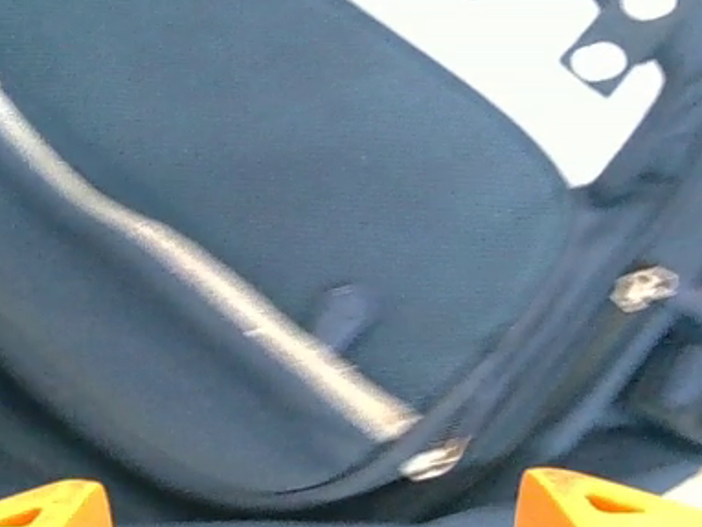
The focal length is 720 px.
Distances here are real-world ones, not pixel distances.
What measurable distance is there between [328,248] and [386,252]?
0.058 feet

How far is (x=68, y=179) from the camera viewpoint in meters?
0.211

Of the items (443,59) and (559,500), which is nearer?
(559,500)

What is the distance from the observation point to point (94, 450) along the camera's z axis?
19.6cm

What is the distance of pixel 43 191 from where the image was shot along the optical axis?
20.9 centimetres

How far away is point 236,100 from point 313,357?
3.60 inches

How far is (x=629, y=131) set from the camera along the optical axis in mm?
253

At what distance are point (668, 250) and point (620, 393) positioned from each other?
0.176ft

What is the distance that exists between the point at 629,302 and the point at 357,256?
94mm

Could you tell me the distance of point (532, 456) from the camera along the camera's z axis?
220 mm

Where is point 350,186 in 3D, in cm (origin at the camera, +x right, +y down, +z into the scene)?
(-0.1, -2.4, 22.3)

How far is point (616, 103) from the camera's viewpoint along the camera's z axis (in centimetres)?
25.6

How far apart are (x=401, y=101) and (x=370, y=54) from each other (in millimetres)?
21

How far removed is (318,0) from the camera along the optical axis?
247 mm

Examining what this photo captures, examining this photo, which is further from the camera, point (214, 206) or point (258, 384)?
point (214, 206)

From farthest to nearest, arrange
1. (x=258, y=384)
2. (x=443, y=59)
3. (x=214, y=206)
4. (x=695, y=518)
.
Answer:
1. (x=443, y=59)
2. (x=214, y=206)
3. (x=258, y=384)
4. (x=695, y=518)

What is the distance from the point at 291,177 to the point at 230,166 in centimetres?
1.9

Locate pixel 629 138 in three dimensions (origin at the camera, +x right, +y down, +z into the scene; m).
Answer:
(0.095, -0.043, 0.251)

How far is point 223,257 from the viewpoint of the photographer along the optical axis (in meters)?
0.207

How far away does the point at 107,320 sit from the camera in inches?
7.68

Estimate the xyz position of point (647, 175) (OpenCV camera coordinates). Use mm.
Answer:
(102, -31, 254)

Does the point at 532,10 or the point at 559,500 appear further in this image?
the point at 532,10

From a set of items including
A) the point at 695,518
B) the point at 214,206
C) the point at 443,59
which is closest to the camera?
the point at 695,518
